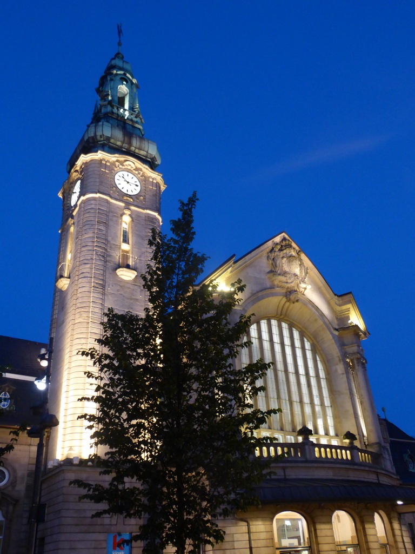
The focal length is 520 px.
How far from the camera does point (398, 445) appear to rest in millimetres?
42000

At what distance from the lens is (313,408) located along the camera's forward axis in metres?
32.0

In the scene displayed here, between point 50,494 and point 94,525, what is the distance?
3235 millimetres

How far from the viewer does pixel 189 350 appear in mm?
15859

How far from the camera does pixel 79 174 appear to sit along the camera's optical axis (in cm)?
3512

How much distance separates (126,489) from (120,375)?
3.10m

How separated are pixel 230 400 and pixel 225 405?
8.1 inches

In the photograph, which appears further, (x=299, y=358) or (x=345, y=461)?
(x=299, y=358)

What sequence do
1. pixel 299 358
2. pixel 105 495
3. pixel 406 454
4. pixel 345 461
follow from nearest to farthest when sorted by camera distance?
pixel 105 495
pixel 345 461
pixel 299 358
pixel 406 454

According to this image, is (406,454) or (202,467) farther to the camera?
(406,454)

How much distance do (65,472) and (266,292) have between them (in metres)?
15.3

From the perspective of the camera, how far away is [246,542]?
2334 cm

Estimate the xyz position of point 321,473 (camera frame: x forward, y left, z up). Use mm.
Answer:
(26531, -5776, -9899)

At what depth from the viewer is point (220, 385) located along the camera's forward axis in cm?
1516

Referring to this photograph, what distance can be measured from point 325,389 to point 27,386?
18.8 m

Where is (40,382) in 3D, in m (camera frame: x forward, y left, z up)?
(16.94, 5.38, -3.41)

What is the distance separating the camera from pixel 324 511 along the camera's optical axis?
25094 mm

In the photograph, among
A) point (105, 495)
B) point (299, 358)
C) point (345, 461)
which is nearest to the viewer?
point (105, 495)

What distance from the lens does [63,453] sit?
24984 millimetres

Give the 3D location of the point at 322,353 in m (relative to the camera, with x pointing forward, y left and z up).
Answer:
(34.66, -7.62, -5.01)

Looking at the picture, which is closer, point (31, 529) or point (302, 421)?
point (31, 529)

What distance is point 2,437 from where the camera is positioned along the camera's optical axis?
93.5ft

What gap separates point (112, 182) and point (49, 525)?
20.0 metres
